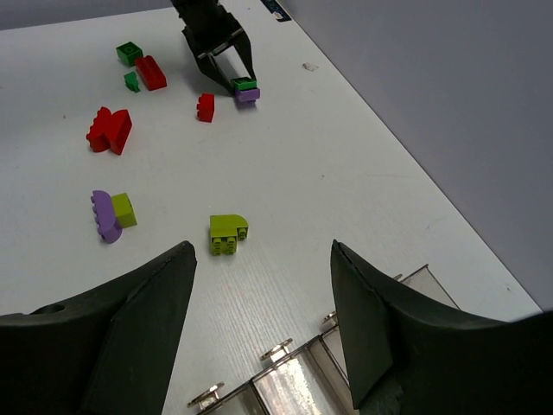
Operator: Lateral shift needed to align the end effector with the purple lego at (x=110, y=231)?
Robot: Left: 19.6 cm
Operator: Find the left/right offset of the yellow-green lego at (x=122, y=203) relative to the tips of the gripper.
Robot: Left: 18.8 cm
